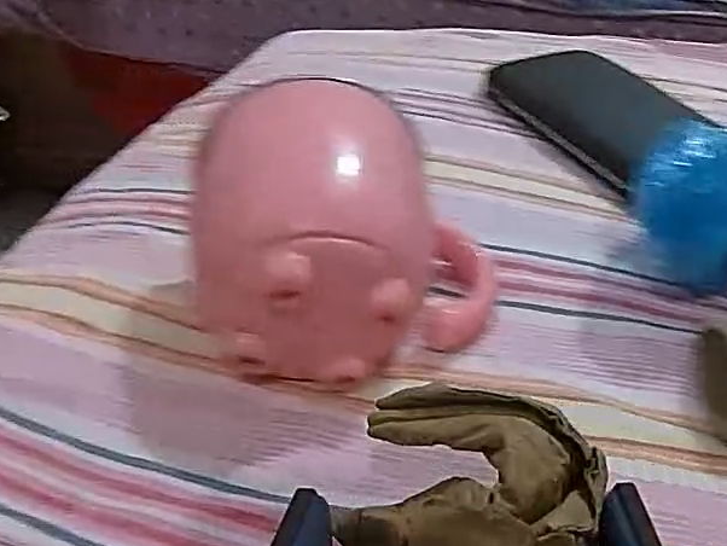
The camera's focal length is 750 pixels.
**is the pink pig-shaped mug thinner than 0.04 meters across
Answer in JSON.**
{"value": false}

